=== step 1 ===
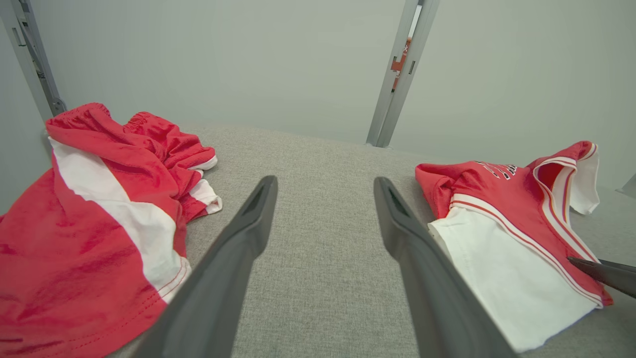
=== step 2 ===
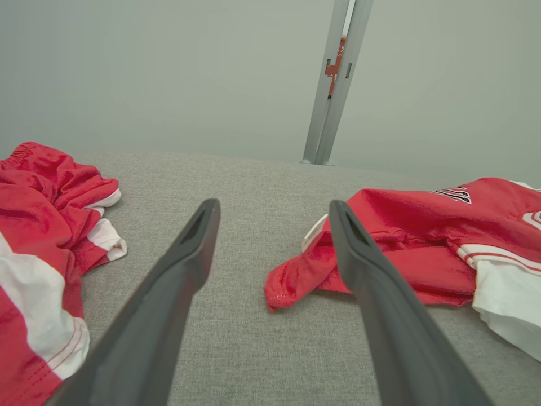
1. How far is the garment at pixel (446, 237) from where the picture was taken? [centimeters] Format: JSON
{"answer_cm": 26.4}
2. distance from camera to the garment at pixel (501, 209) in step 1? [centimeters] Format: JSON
{"answer_cm": 25.2}
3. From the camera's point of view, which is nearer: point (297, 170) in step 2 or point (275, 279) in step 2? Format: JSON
{"answer": "point (275, 279) in step 2"}
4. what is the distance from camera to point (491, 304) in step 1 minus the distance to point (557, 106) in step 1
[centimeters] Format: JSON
{"answer_cm": -49.6}
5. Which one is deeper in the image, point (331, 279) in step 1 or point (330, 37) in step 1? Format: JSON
{"answer": "point (330, 37) in step 1"}
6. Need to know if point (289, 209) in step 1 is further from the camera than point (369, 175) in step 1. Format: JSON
{"answer": false}
